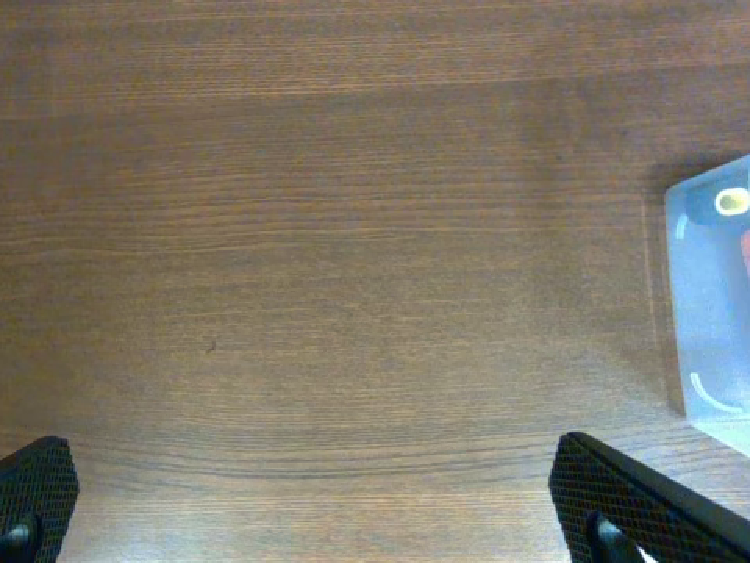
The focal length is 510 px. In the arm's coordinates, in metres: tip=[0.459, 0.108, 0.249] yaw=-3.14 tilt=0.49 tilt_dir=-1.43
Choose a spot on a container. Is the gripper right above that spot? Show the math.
Container: at (741, 211)
Spot straight below the gripper: (343, 341)
Offset right in the picture ≈ 0.198 m
Offset up in the picture ≈ 0.075 m
Picture right, in the arm's axes = (cos(yaw), sin(yaw)) = (cos(-3.14), sin(-3.14)) = (-1.000, -0.002)
Picture up, in the arm's axes = (-sin(yaw), cos(yaw)) = (0.002, -1.000)
Move = offset right * picture right + offset up * picture up = 0.198 * (-1.000, -0.002) + 0.075 * (0.002, -1.000) = (-0.198, -0.075) m
Goal = tip + move = (0.459, 0.108) + (-0.198, -0.075) = (0.261, 0.033) m
Length of the move = sqrt((-0.198)^2 + (-0.075)^2) = 0.212 m
Lined up (within 0.02 m)? 0.212 >= 0.02, so no
